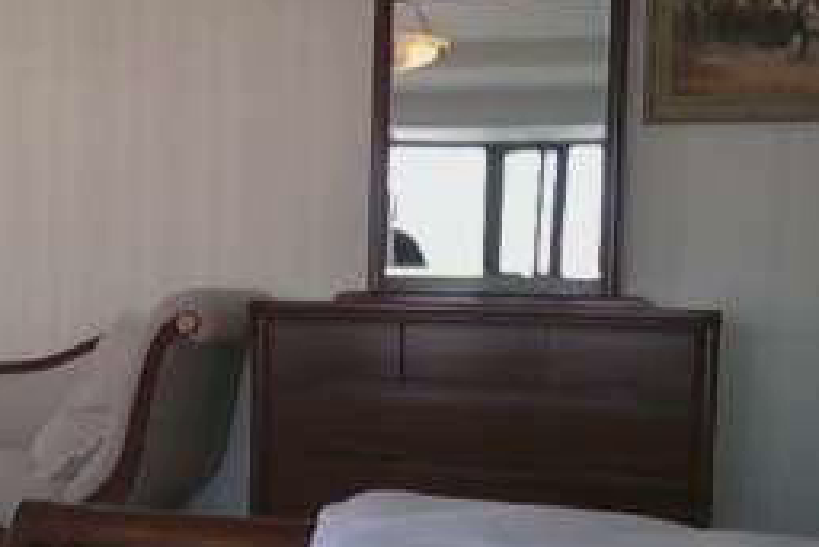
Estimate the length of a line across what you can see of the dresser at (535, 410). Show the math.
Physical size ≈ 113.9 cm
Endpoints: (254, 406), (715, 413)
Apparent size = √((715 - 254)² + (413 - 406)²) = 461 px
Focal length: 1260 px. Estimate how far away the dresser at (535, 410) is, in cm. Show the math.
Distance from the camera = focal length · physical size / apparent size = 1260 · 113.9 / 461 = 311.3 cm
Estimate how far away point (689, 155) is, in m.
3.431
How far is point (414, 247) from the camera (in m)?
3.614
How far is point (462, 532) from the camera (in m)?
1.465
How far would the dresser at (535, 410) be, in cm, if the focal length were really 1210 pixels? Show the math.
Distance from the camera = focal length · physical size / apparent size = 1210 · 113.9 / 461 = 299.0 cm
